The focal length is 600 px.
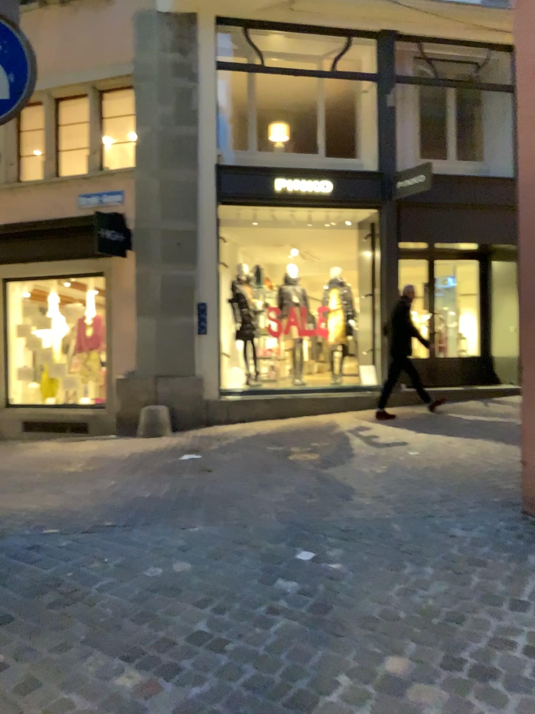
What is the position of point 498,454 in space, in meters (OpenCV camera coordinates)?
(1.72, 0.78, 4.46)

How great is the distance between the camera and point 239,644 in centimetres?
217

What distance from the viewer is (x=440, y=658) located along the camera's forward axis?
202 centimetres

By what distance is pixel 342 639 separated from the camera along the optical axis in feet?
7.09

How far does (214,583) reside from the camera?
105 inches

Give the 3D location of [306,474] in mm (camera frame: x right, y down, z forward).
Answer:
(309, 959, 4621)

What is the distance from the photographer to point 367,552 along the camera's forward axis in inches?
117

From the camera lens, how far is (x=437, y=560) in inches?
111

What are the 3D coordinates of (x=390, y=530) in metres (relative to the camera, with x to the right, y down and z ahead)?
(0.68, 0.99, 3.28)

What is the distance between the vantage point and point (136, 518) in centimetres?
370

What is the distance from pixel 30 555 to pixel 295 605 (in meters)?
1.54

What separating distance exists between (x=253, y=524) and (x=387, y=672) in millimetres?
1581

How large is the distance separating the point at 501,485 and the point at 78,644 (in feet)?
8.93

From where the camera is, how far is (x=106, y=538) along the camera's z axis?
3.36m

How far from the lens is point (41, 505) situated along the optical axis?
13.6 ft
